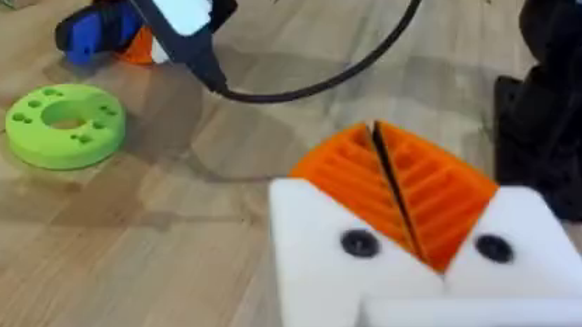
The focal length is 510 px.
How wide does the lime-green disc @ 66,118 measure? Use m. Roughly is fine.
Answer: Roughly 0.09 m.
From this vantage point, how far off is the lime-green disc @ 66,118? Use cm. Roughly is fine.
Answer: I'd say 42 cm.
